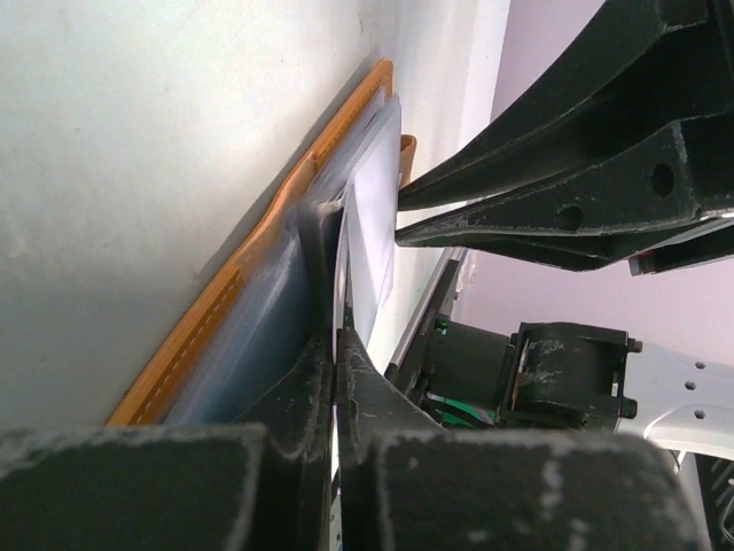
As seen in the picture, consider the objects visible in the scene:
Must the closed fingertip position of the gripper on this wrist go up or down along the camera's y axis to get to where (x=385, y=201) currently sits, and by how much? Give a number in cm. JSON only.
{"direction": "up", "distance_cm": 4.5}

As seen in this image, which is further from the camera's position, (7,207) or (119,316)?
(119,316)

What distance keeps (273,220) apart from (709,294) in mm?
668

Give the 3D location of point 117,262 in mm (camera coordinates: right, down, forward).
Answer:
(-42, -2, 80)

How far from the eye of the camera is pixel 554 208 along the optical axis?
0.148m

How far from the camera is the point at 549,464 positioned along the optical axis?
32 mm

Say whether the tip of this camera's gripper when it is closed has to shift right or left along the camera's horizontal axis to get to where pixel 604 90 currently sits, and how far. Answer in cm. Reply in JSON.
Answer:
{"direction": "right", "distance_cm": 7.3}

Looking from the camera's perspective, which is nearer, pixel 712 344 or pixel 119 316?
pixel 119 316

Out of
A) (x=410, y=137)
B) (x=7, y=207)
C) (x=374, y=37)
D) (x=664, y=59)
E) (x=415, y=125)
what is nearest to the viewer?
(x=7, y=207)

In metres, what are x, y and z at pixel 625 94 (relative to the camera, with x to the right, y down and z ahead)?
(0.070, -0.049, 0.137)

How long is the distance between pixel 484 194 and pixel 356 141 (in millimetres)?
59

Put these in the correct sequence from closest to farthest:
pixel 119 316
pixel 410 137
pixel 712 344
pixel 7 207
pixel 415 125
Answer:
pixel 7 207 → pixel 119 316 → pixel 410 137 → pixel 415 125 → pixel 712 344

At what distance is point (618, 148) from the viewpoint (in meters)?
0.158

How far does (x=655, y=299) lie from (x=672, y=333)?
0.054 meters

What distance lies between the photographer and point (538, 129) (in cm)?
15.2

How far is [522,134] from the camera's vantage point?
0.157 metres

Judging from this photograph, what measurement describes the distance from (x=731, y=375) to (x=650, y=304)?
35.7cm

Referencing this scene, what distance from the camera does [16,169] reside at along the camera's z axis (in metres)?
0.060

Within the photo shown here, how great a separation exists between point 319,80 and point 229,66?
0.043m

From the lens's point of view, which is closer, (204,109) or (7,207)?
(7,207)

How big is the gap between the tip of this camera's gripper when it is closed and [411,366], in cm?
21.9

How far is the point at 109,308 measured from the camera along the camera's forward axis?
8.1cm

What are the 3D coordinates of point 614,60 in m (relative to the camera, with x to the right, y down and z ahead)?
(0.063, -0.055, 0.128)

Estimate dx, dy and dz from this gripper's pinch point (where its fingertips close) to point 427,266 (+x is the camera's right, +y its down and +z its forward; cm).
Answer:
(5.5, -2.5, 22.6)

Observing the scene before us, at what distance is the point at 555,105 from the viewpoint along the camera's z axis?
0.481ft

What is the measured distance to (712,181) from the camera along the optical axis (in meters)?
0.107
